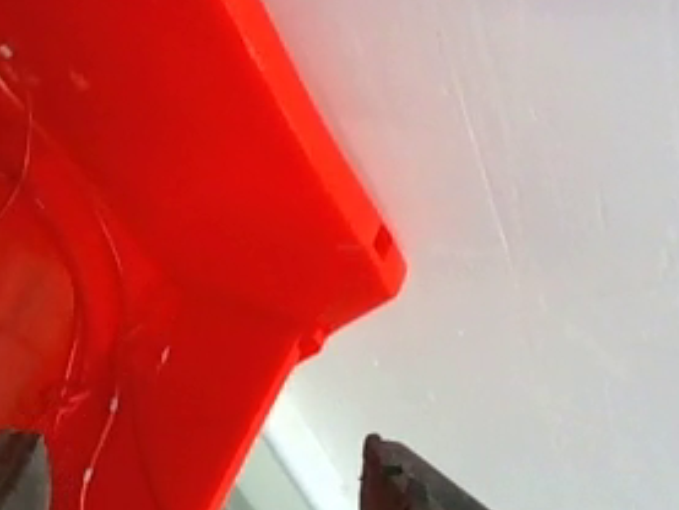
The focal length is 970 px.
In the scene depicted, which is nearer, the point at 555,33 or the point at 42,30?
the point at 555,33

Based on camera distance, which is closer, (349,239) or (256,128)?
(256,128)

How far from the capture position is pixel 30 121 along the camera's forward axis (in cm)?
22.8

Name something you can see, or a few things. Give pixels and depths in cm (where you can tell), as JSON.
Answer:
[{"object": "thinner strand", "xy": [87, 506]}, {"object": "red bin", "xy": [197, 55], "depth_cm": 19.2}]

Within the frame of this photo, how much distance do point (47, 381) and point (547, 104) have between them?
14.2 centimetres

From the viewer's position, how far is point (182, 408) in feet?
0.831

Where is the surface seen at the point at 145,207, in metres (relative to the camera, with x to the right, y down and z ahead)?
(-0.050, -0.012, 0.247)

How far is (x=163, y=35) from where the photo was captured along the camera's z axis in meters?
0.190

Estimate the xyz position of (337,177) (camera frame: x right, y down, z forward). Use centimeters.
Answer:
(-0.1, -1.6, 21.4)

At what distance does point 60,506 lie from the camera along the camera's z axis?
242 mm

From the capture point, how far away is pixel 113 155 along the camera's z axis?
9.17 inches

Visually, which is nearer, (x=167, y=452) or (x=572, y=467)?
(x=167, y=452)

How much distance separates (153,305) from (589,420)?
121 millimetres

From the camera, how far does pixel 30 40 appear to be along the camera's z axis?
206mm

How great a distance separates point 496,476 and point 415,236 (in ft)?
0.355

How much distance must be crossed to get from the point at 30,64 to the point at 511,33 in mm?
106

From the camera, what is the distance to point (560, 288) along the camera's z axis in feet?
0.729

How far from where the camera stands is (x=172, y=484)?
0.241 m
